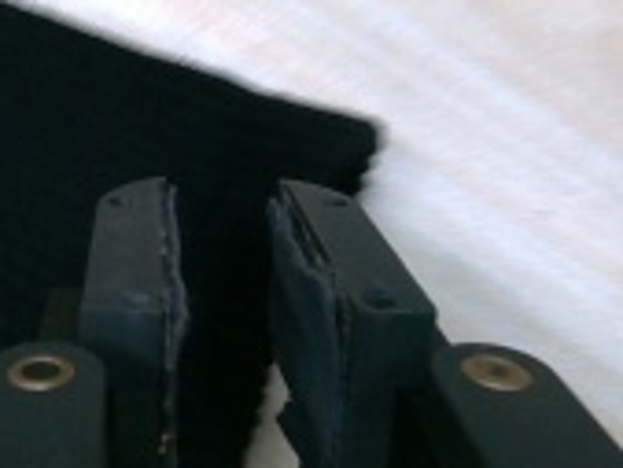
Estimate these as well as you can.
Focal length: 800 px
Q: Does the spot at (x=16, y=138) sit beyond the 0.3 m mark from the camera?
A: Nope.
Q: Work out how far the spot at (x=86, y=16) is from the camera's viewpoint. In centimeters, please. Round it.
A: About 15 cm.
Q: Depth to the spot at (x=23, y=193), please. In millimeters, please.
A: About 123 mm.
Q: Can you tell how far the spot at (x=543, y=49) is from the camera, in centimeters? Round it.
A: About 15 cm.
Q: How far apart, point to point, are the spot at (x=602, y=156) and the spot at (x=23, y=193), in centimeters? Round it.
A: About 10 cm.
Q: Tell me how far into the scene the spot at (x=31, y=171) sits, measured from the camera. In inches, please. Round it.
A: About 5 in.
